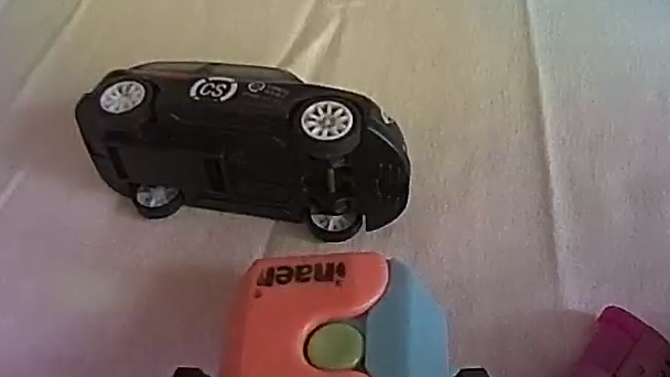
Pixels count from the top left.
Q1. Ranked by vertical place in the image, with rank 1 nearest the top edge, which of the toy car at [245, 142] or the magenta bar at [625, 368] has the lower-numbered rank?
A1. the toy car

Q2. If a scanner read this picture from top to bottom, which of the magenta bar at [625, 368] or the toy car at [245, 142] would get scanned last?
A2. the magenta bar

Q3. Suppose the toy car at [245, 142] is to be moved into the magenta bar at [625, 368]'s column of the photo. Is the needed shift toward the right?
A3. yes

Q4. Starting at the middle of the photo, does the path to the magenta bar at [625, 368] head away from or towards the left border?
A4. away from

